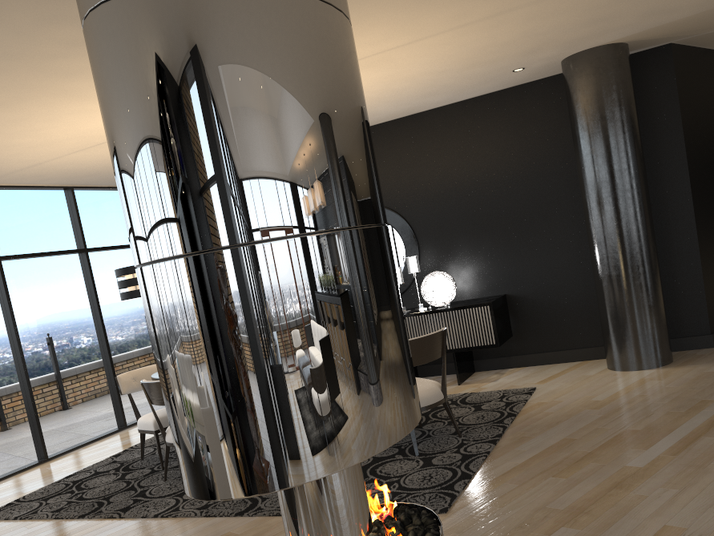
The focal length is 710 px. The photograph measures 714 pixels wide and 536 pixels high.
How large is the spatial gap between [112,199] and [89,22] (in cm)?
702

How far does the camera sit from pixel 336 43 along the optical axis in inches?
76.5

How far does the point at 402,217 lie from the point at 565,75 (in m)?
2.14

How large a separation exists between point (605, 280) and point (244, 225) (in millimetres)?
5125

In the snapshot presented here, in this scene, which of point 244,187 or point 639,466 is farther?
point 639,466

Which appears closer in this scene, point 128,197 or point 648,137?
point 128,197

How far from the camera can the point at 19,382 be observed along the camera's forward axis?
6773 mm

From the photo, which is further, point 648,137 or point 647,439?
point 648,137

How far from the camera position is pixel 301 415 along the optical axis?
1685 millimetres

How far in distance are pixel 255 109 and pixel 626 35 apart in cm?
500

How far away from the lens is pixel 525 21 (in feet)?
16.0

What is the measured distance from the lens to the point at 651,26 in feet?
18.7

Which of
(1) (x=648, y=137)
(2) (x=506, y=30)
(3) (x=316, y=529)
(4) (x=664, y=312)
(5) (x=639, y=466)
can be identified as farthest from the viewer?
(1) (x=648, y=137)

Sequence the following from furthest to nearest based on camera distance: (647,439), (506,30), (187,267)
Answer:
(506,30)
(647,439)
(187,267)

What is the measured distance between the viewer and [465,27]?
15.6ft

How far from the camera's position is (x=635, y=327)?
6.06m

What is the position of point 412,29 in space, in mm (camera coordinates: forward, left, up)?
(4578, -345, 1483)

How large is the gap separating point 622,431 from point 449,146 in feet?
12.1

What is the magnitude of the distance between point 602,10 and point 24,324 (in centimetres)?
580

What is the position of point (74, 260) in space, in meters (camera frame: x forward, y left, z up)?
(7.68, 3.06, 0.07)

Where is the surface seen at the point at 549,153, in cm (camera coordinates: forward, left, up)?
(690, -184, 109)

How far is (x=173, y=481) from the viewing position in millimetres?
5181

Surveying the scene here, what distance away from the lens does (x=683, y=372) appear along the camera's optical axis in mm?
5735
